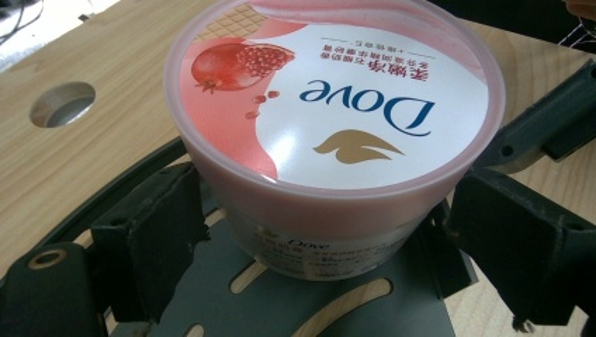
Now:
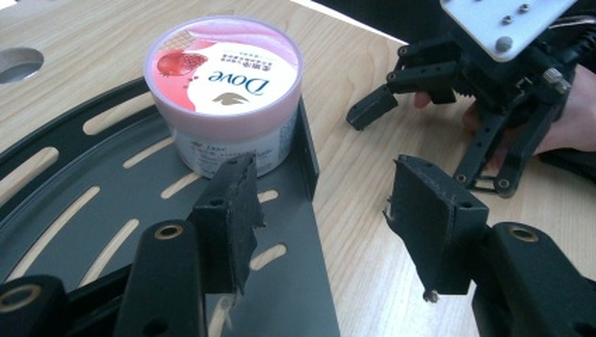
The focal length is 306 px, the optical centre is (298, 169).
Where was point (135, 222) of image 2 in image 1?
[198, 329]
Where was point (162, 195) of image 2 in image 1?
[232, 290]
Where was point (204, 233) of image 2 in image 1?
on the gripper
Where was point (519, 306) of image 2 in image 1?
on the gripper
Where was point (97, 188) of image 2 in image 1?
hidden
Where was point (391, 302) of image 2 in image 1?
out of view
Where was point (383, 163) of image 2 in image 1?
hidden
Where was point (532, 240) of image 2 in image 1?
on the gripper
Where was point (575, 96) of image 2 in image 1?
out of view
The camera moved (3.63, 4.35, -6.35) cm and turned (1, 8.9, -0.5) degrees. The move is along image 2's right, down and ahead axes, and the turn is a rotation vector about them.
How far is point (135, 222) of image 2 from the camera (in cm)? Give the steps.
Match in image 1: (198, 329)
Lens distortion: small
Corrected for the turn = (198, 329) rotated by (-1, -8.9, 0.5) degrees = (139, 346)
Disparity in y = 346 − 222 = 124 px
Pixels from centre = 346 − 169 = 177 px
Depth = (focal length × move down − pixels from centre × move ahead) / disparity = (306 × 4.35 − 177 × (-6.35)) / 124 = (1331.1 − (-1123.95)) / 124 = 2455.05 / 124 = 19.8 cm
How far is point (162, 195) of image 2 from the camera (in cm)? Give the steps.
Match in image 1: (232, 290)
Lens distortion: small
Corrected for the turn = (232, 290) rotated by (-1, -8.9, 0.5) degrees = (178, 301)
Disparity in y = 301 − 195 = 106 px
Pixels from centre = 301 − 169 = 132 px
Depth = (focal length × move down − pixels from centre × move ahead) / disparity = (306 × 4.35 − 132 × (-6.35)) / 106 = (1331.1 − (-838.2)) / 106 = 2169.3 / 106 = 20.5 cm
